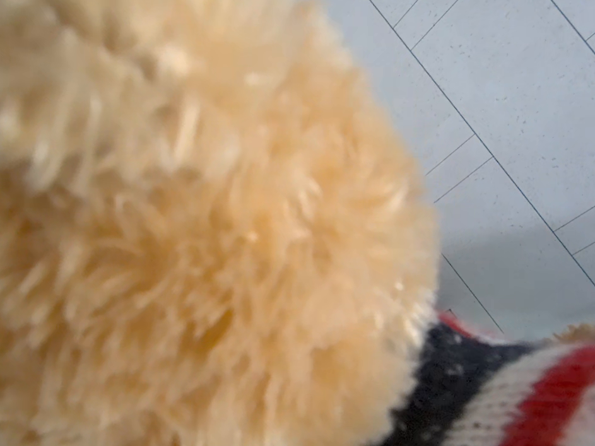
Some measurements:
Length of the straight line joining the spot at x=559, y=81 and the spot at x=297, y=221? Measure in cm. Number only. 64.6
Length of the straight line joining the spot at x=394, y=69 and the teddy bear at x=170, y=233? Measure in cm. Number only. 66.4
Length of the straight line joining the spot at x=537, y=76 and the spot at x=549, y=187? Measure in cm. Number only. 12.9
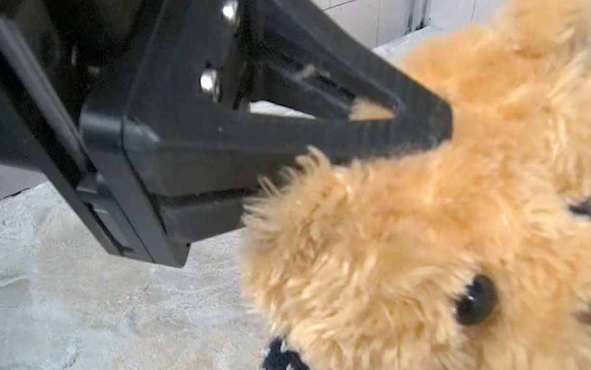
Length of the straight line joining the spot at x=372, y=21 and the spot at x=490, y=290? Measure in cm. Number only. 70.7
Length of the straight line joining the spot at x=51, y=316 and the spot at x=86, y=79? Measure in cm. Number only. 31.8
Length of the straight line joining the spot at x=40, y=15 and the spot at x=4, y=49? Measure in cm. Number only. 0.9
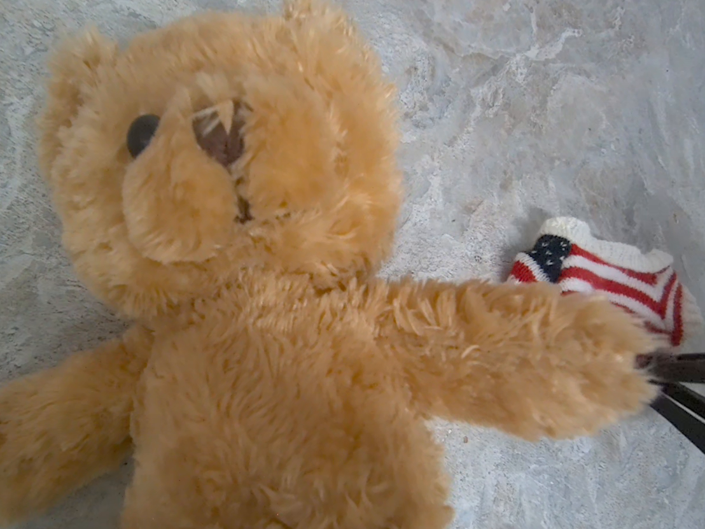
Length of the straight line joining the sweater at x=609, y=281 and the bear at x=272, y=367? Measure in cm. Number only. 29.9
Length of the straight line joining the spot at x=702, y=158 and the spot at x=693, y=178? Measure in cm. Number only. 3.6
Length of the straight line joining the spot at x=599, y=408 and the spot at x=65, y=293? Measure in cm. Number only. 19.7
